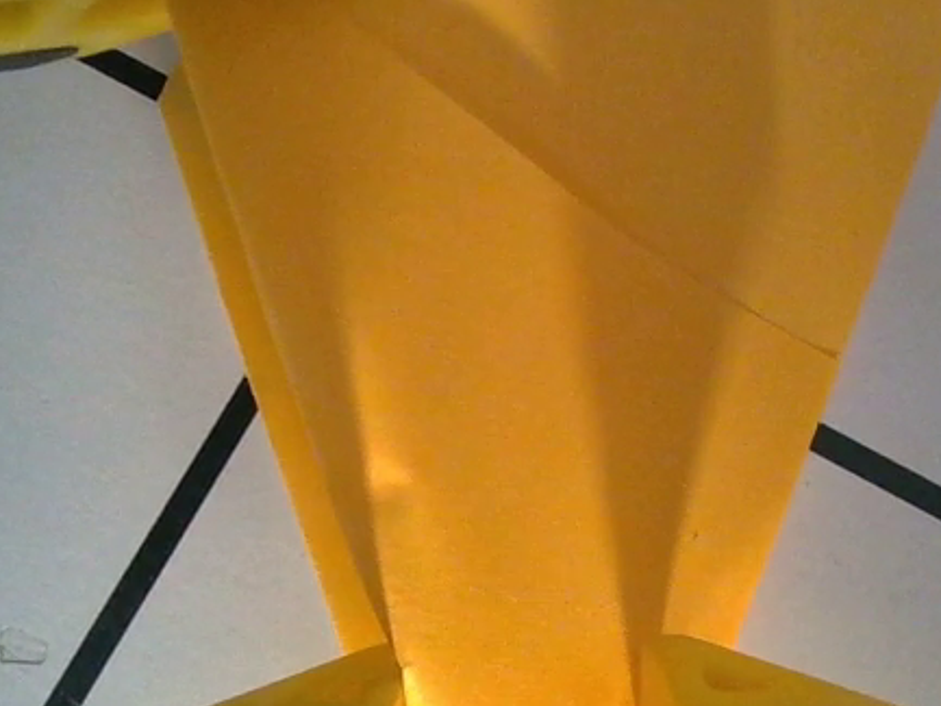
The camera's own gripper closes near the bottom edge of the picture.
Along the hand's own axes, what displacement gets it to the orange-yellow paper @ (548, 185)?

right: 0.2 cm, up: 4.5 cm, forward: 3.9 cm

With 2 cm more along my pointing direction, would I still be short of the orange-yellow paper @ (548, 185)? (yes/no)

yes

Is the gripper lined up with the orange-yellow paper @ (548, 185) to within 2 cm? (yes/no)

no

